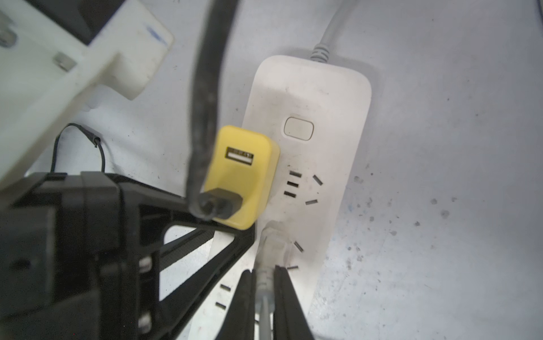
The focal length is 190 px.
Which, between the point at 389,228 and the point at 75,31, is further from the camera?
the point at 389,228

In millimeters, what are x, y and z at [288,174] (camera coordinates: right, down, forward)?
(14, 3, 119)

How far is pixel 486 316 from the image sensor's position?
0.418 ft

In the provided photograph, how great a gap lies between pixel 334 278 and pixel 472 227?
9.8cm

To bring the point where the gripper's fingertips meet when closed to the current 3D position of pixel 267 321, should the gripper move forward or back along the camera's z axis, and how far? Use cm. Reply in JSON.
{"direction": "back", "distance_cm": 2.4}

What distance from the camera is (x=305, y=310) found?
0.12 metres

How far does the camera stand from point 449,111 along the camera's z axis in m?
0.13

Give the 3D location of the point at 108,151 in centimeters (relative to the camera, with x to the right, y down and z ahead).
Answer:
(-14.7, -1.6, 17.8)

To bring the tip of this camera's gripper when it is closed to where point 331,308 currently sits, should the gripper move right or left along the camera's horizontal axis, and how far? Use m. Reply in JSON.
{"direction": "right", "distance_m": 0.049}

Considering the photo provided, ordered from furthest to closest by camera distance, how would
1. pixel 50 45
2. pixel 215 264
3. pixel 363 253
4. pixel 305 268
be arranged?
pixel 363 253, pixel 305 268, pixel 215 264, pixel 50 45

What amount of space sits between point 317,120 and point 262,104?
0.04 metres

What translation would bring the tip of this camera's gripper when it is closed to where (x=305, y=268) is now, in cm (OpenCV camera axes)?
(2.4, 0.7, 2.3)

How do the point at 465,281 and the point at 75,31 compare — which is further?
the point at 465,281

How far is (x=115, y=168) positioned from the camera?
0.18 metres

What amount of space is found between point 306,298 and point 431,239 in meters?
0.10

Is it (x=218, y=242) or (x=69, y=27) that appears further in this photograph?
(x=218, y=242)

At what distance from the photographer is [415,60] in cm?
13.3

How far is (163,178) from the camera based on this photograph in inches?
6.61

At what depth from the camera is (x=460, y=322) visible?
0.13 meters

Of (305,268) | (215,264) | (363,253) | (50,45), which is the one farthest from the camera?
(363,253)

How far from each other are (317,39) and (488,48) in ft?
0.37

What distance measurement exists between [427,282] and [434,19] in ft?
0.56

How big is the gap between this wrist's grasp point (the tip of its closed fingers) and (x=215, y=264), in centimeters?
2.7

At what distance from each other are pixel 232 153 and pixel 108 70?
0.188ft

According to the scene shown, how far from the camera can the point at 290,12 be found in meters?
0.15

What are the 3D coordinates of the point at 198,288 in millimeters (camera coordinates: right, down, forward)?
(-31, 50, 86)

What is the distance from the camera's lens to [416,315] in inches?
5.30
